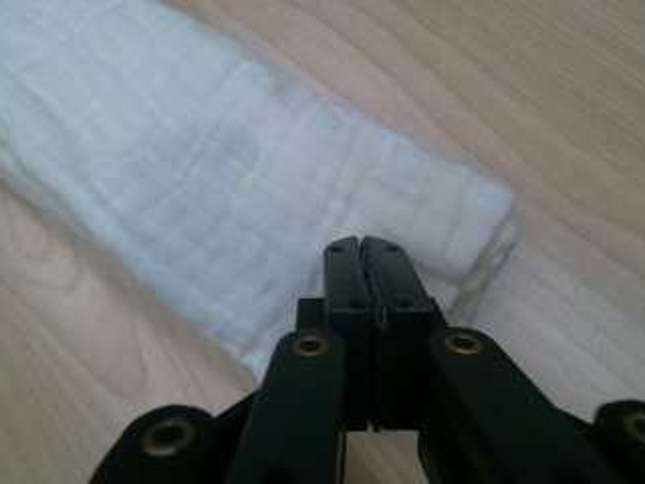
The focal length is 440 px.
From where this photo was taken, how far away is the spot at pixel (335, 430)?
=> 5.3 cm
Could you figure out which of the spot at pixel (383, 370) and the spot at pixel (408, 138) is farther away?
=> The spot at pixel (408, 138)
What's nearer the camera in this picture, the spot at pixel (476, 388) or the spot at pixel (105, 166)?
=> The spot at pixel (476, 388)
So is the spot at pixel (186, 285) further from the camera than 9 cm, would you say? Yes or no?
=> Yes
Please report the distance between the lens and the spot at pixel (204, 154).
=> 12.1 cm
